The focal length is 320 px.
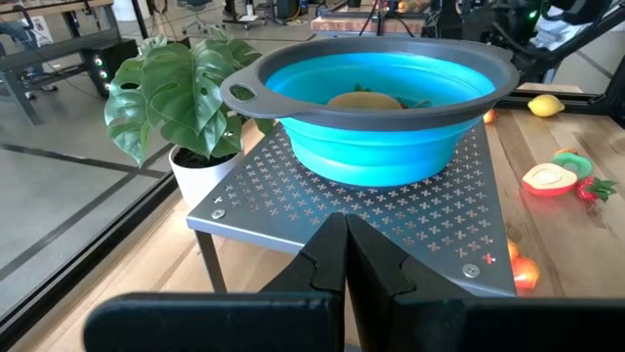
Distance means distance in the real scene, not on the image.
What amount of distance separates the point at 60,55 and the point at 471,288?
3.686 meters

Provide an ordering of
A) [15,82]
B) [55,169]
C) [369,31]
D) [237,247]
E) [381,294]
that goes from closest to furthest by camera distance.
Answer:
[381,294], [237,247], [369,31], [55,169], [15,82]

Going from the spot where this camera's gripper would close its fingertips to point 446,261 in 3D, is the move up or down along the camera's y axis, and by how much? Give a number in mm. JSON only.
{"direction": "down", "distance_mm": 30}

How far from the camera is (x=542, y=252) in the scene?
0.361 metres

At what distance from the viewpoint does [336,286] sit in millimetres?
61

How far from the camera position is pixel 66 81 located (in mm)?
3589

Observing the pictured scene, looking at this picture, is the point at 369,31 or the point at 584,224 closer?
the point at 584,224

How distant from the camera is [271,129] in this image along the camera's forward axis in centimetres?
33.3

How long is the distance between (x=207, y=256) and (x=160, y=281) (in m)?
0.140

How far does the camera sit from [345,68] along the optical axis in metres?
0.327

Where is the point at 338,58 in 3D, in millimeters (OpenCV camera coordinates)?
(24, -125, 327)

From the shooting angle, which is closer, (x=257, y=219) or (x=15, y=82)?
(x=257, y=219)

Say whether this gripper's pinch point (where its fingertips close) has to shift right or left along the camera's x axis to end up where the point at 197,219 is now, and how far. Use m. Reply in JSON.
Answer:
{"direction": "left", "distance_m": 0.093}

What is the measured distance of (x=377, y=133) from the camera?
0.616ft

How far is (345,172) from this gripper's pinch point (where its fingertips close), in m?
0.121

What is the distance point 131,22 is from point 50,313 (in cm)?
477.0

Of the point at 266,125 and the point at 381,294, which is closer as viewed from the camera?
the point at 381,294

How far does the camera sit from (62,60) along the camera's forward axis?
3.117m

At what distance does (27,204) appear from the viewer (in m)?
1.781

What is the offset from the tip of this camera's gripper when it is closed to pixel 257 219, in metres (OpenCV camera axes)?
(-0.050, 0.009, 0.112)

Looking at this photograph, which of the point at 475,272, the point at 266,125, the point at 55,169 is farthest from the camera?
the point at 55,169

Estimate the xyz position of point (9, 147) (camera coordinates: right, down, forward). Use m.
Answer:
(-2.313, -0.240, 2.368)

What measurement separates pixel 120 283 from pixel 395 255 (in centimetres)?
36.8

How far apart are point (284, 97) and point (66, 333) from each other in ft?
1.020

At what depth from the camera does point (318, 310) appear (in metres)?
0.035

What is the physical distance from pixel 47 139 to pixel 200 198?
2.853 meters

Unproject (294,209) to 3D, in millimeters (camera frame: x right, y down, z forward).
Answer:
(-15, 22, 228)
